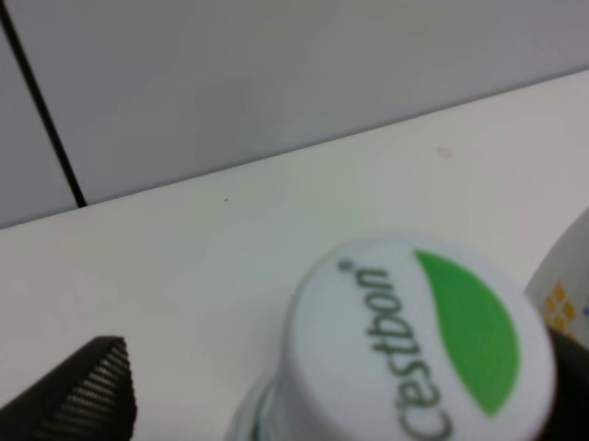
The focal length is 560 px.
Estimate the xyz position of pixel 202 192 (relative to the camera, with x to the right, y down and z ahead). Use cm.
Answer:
(-7.4, -2.4, 43.0)

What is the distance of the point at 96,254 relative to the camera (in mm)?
380

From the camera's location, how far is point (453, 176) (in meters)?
0.455

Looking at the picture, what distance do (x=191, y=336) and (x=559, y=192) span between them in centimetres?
31.1

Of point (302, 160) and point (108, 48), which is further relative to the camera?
point (302, 160)

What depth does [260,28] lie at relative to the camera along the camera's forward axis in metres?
0.381

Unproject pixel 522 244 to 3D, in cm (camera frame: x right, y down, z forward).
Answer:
(16.1, 1.5, 40.6)

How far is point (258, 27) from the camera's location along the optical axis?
1.243ft

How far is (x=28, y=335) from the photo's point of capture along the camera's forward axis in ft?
1.093

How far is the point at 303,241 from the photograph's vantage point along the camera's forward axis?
0.403 meters

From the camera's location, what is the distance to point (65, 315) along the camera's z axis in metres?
0.345

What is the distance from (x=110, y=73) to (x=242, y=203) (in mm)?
130

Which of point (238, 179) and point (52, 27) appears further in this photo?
point (238, 179)

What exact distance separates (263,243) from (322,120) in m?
0.133

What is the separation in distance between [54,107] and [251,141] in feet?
0.490

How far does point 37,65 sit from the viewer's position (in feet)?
1.089

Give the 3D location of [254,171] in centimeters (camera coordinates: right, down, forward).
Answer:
(-3.6, -4.3, 45.1)

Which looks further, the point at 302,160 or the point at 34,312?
the point at 302,160

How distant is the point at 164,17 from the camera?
0.344 meters

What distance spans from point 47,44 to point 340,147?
0.240 m

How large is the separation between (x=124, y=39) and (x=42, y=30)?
0.151 ft
